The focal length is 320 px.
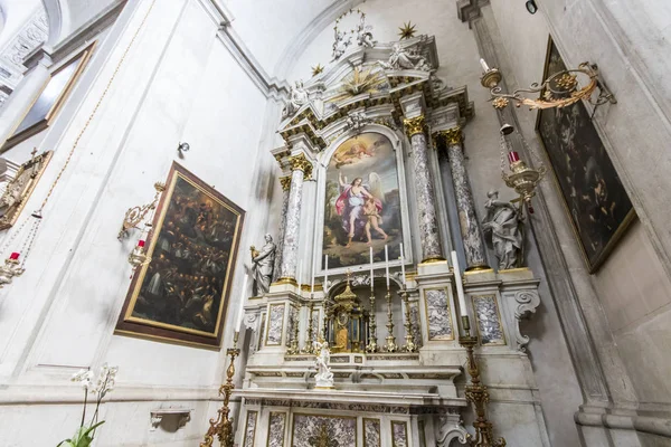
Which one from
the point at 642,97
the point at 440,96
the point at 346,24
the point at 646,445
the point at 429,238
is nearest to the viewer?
the point at 642,97

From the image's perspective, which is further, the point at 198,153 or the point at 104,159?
the point at 198,153

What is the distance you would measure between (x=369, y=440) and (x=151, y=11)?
6.90 metres

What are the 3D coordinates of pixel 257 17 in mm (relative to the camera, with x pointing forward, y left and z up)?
(8141, 1984, 5267)

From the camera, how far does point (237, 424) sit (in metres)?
4.65

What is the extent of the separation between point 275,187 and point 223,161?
1.22 meters

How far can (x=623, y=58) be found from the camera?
1.86 metres

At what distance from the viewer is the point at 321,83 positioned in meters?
7.16

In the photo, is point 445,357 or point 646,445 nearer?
point 646,445

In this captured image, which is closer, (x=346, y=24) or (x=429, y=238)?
(x=429, y=238)

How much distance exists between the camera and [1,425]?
2.69 m

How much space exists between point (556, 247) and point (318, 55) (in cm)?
766

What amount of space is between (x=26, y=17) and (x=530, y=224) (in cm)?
1469

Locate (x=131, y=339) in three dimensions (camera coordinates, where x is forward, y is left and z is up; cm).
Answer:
(396, 254, -144)

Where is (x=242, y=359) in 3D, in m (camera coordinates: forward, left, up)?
(5.20, 1.52, -2.21)

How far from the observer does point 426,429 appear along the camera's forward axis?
9.87 ft

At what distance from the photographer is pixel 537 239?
13.4ft

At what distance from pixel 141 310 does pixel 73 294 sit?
2.85 ft

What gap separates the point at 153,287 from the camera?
431cm

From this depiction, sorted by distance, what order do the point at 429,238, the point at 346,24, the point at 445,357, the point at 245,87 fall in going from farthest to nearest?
the point at 346,24 → the point at 245,87 → the point at 429,238 → the point at 445,357

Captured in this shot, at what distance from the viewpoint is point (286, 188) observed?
242 inches

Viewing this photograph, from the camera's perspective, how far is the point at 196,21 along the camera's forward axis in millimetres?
6227

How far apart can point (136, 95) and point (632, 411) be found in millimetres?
6548
